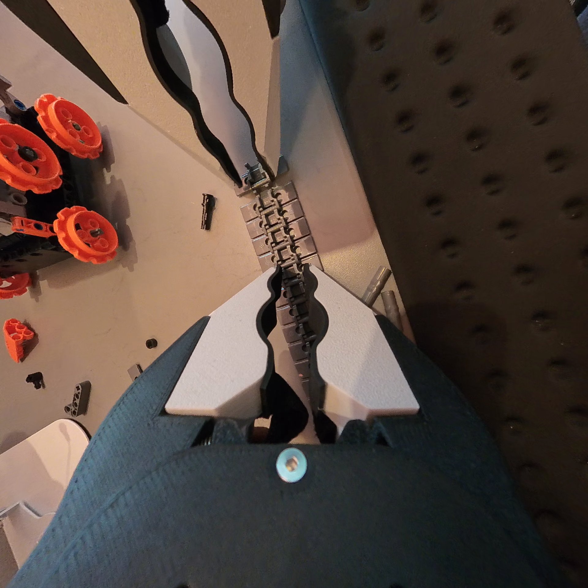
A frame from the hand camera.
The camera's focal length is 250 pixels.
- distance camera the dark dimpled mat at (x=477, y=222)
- about 11.4 cm
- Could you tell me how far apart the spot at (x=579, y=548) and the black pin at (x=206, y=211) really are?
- about 25.7 cm
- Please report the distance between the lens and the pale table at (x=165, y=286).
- about 18.9 cm
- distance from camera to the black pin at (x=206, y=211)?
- about 17.0 cm
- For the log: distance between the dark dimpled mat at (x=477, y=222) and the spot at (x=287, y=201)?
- about 10.2 cm
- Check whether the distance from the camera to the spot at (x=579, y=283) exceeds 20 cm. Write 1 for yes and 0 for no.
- 0
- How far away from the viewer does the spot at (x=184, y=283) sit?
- about 18.4 cm
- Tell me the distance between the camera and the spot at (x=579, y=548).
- about 10.8 cm
